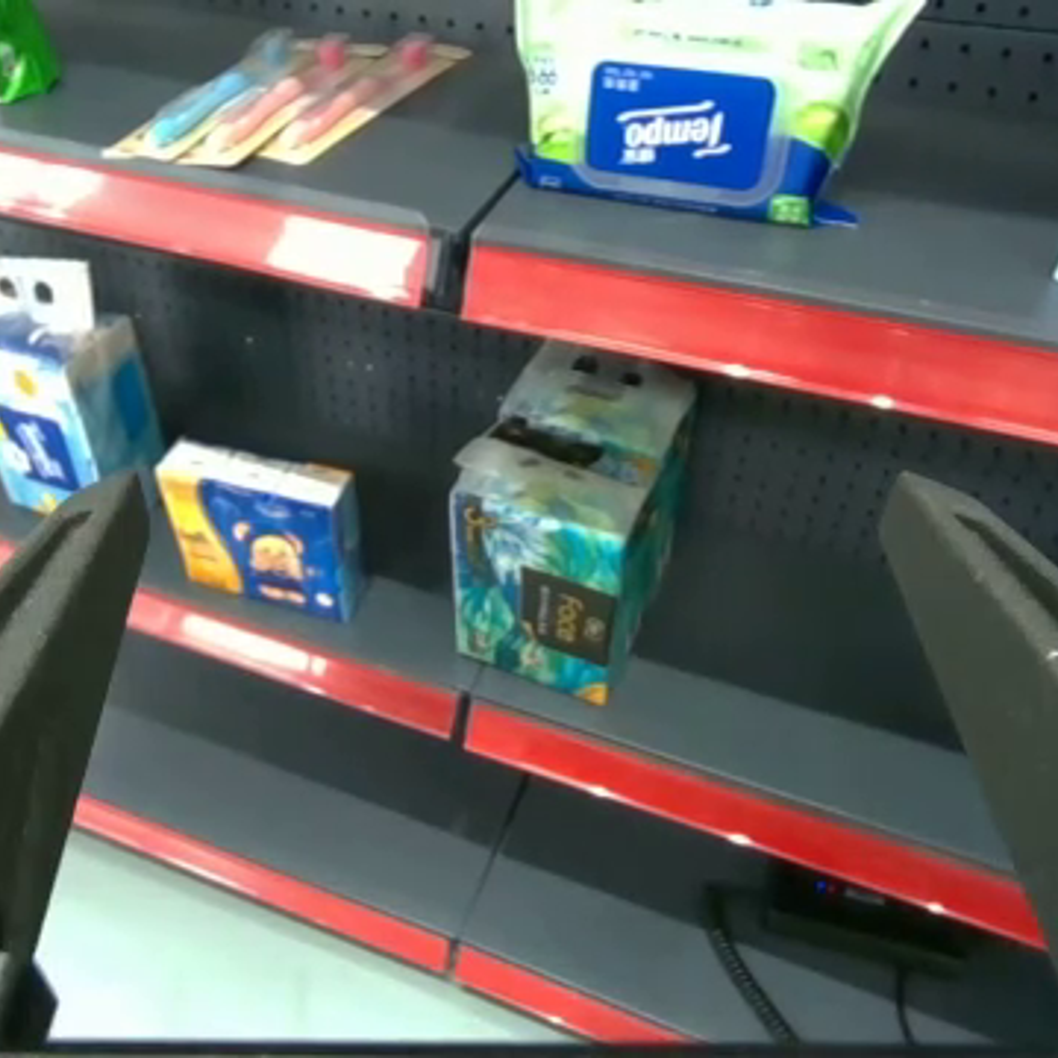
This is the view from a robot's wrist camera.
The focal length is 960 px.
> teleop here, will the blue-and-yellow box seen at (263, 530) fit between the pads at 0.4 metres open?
yes
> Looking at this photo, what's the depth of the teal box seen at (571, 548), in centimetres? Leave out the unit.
65.3
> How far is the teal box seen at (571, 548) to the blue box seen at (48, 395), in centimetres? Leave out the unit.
44.1
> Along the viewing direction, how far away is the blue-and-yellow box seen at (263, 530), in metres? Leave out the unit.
0.754
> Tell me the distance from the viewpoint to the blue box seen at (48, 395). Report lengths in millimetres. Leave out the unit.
773
